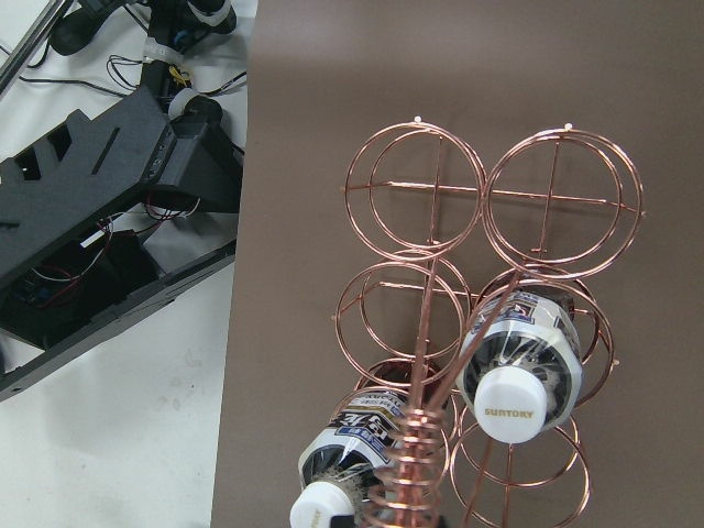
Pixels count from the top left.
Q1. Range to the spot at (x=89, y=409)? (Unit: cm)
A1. 68.8 cm

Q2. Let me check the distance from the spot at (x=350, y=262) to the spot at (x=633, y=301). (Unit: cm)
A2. 23.4 cm

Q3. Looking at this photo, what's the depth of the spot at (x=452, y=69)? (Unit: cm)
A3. 41.1 cm

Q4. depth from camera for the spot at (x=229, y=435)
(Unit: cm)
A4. 51.7 cm

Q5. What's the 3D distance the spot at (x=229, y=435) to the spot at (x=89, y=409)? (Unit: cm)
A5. 28.7 cm

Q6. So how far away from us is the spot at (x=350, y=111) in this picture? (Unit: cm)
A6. 43.5 cm

